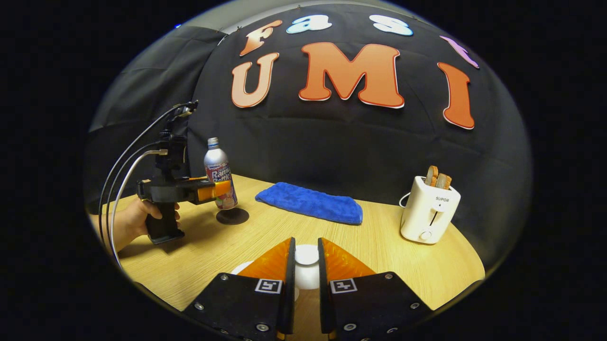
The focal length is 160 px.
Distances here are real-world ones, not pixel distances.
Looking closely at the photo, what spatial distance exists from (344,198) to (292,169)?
0.24m

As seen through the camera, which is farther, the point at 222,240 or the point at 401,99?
the point at 401,99

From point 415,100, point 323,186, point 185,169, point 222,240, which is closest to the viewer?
point 222,240

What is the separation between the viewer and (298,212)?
449mm

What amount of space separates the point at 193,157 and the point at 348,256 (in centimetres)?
114.5

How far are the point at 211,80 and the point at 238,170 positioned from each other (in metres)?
0.76

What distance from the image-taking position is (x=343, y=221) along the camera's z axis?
0.40 m

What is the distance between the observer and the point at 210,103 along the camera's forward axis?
73.6cm

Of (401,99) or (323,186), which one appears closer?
(401,99)

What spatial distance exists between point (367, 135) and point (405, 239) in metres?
0.38

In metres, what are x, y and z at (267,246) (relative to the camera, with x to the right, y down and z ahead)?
(-0.082, 0.176, 0.287)

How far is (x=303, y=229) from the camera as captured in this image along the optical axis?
0.37 m

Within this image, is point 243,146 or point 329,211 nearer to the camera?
point 329,211

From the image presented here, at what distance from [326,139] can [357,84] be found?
261mm

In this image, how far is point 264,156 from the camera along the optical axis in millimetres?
659

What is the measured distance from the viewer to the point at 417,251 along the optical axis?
0.24m

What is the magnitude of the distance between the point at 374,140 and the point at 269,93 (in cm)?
48.8

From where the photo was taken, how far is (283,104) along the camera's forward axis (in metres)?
0.56

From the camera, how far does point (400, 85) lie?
1.112ft

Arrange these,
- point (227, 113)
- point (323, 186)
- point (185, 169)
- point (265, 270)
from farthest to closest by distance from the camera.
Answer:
point (185, 169) > point (227, 113) > point (323, 186) > point (265, 270)

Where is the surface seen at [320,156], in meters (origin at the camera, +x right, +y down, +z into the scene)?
(0.055, -0.076, 0.557)

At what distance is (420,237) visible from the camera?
0.26 m

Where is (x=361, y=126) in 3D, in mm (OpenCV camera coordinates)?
(186, -183, 460)
